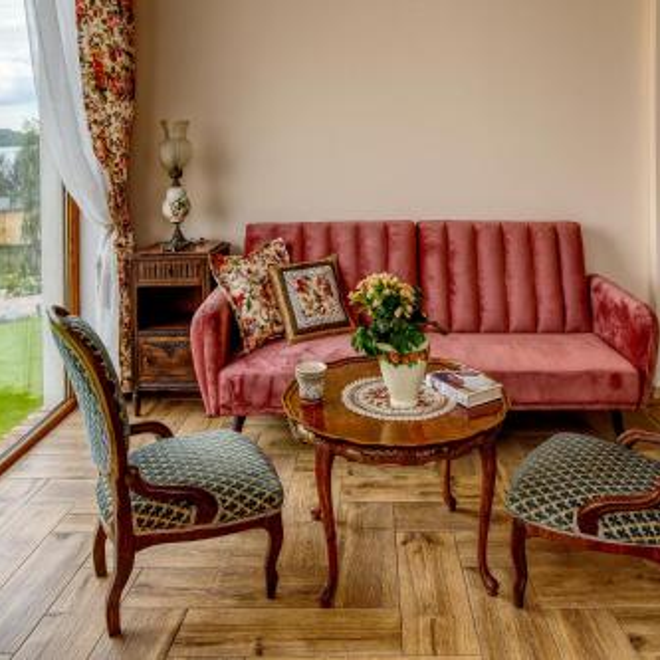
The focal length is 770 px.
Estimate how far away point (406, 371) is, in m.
2.36
